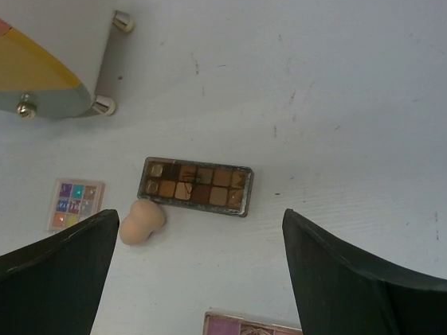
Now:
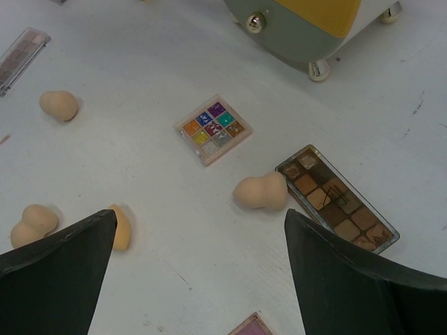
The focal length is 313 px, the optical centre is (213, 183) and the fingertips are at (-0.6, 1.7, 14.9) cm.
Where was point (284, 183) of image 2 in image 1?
[149, 202]
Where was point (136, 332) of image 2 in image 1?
out of view
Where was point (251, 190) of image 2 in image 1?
[129, 229]
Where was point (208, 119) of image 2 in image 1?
[65, 203]
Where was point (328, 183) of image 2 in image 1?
[180, 174]
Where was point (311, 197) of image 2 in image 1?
[177, 194]
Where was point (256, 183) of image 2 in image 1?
[129, 221]
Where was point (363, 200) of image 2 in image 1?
[211, 165]
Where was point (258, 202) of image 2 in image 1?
[144, 232]
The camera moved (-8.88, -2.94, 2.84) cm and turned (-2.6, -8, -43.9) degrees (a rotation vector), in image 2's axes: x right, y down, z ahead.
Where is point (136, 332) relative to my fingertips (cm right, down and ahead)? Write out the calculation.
In image 1: out of view, so can't triangulate
Depth: about 31.2 cm
Right of the camera = (x - centre x) * depth / focal length = (136 - 213) * 31.2 / 313 = -7.7 cm
Down from the camera = (y - centre y) * depth / focal length = (332 - 183) * 31.2 / 313 = 14.9 cm
From the fingertips = (right, down, depth) - fingertips = (-7.7, 14.9, 31.2) - (-0.6, 1.7, 14.9) = (-7.1, 13.2, 16.3) cm
If I closed now, would that point be between the fingertips? no
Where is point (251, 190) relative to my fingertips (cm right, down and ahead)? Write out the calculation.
In image 1: (129, 229)
Lens distortion: small
With the camera's turn undone = (129, 229) rotated by (2.6, 8, 43.9) degrees = (168, 162)
Disparity in x = 168 - 251 = -83 px
Pixels from centre = 168 - 213 = -45 px
Depth = (focal length * move right - pixels from centre * move ahead) / disparity = (313 * (-8.88) - (-45) * 2.84) / (-83) = (-2779.44 - (-127.8)) / (-83) = -2651.64 / (-83) = 31.9 cm
Right of the camera = (x - centre x) * depth / focal length = (251 - 213) * 31.9 / 313 = 3.9 cm
Down from the camera = (y - centre y) * depth / focal length = (190 - 183) * 31.9 / 313 = 0.7 cm
From the fingertips = (right, down, depth) - fingertips = (3.9, 0.7, 31.9) - (-0.6, 1.7, 14.9) = (4.5, -1.0, 17.0) cm
If I closed now, would that point be between the fingertips? no
